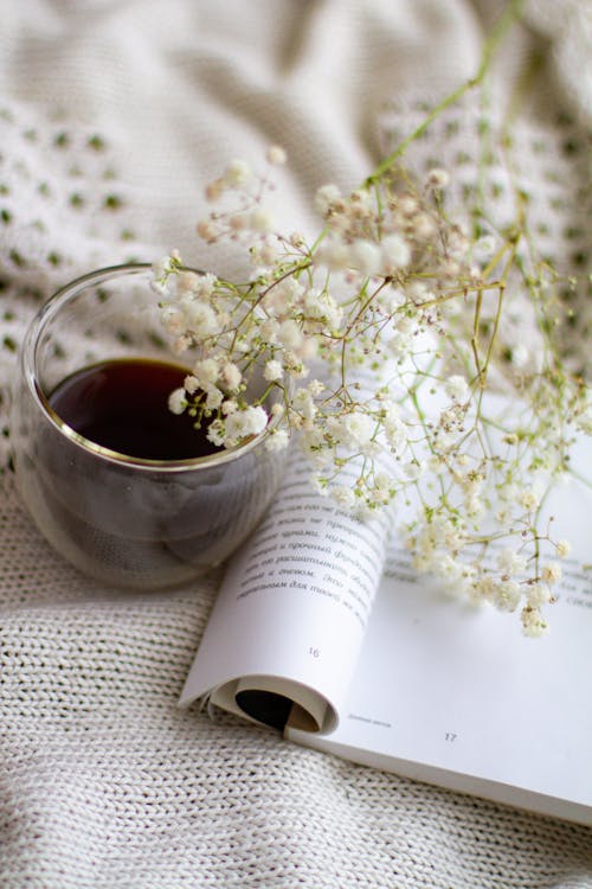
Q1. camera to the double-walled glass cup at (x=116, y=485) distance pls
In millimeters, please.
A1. approx. 432 millimeters

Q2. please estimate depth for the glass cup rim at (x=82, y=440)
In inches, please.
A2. approx. 16.9 inches

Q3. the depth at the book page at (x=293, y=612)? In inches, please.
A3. approx. 17.7 inches

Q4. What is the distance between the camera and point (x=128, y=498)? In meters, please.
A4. approx. 0.434 meters

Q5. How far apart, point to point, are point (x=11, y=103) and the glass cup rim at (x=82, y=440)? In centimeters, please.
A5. approx. 21.1 centimeters

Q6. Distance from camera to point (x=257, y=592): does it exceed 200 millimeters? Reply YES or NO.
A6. YES

